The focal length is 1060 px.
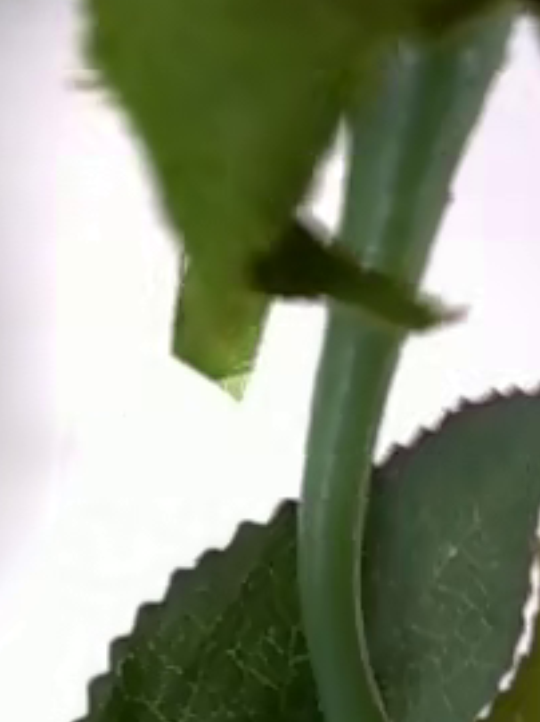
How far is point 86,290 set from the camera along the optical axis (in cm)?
15.4

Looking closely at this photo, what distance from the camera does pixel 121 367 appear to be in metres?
0.156

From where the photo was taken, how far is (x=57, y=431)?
157 mm

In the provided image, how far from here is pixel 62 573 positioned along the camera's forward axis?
161 millimetres

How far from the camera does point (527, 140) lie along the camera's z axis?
0.508 feet

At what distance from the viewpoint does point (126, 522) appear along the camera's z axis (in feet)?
0.525

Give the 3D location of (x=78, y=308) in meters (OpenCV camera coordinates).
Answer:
(-0.028, -0.007, 0.154)

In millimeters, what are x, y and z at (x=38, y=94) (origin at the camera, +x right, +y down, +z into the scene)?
(-32, -36, 149)

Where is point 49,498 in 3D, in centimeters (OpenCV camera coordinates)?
(-3.4, 2.1, 15.8)

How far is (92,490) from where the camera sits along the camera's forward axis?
0.159 meters

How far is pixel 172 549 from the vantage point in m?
0.161

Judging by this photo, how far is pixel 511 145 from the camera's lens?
155 mm
